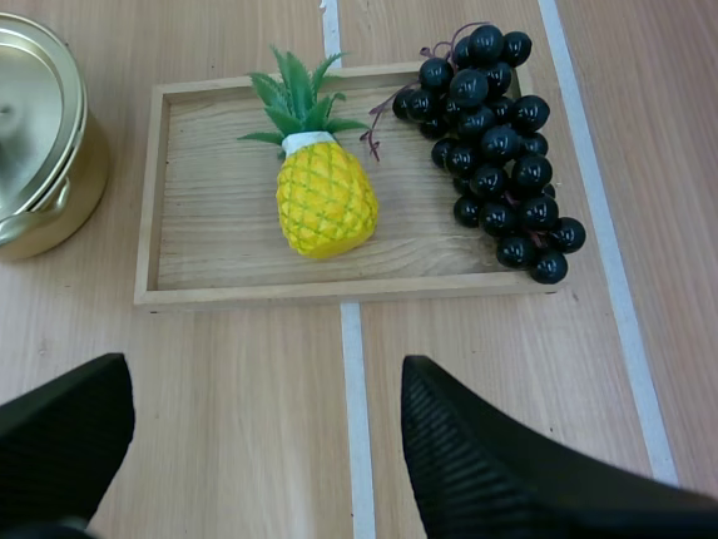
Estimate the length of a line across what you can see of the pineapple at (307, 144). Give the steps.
Actual span: about 13.1 cm
Edge pixels: (273, 48), (345, 251)
Span in the image = sqrt((345 - 273)^2 + (251 - 48)^2) = 215 px
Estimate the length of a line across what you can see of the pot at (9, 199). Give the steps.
Actual span: about 15.8 cm
Edge pixels: (12, 15), (12, 258)
Span in the image = 258 - 15 = 243 px
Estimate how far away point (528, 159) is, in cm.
26.6
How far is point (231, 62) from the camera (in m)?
0.378
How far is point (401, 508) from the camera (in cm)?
27.2
